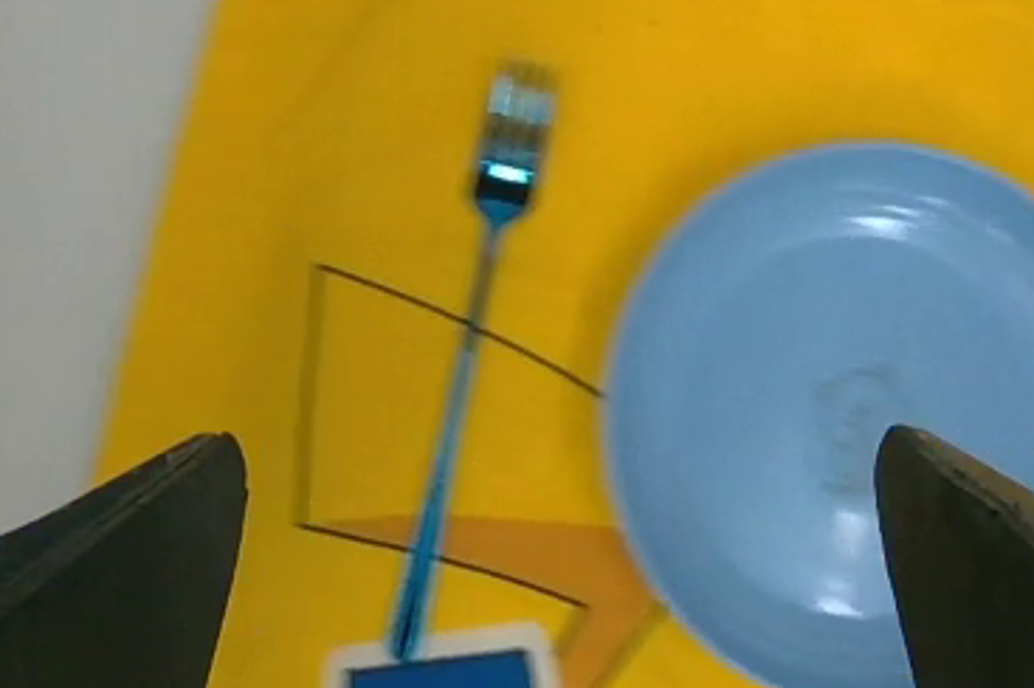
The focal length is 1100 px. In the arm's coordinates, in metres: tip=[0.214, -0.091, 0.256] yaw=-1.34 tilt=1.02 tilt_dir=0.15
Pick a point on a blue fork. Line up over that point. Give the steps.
Blue fork: at (463, 345)
Where the gripper would land: (478, 471)
Offset right in the image ≈ -0.006 m
Offset up in the image ≈ 0.045 m
Image right, in the arm's axes = (cos(yaw), sin(yaw)) = (cos(-1.34), sin(-1.34)) = (0.229, -0.973)
Image up, in the arm's axes = (-sin(yaw), cos(yaw)) = (0.973, 0.229)
Move = offset right × image right + offset up × image up = -0.006 × (0.229, -0.973) + 0.045 × (0.973, 0.229) = (0.042, 0.016) m
Goal = tip + move = (0.214, -0.091) + (0.042, 0.016) = (0.256, -0.075) m
Length of the move = √(0.042² + 0.016²) = 0.045 m
Lined up before the move (within 0.02 m)? 0.045 ≥ 0.02, so no
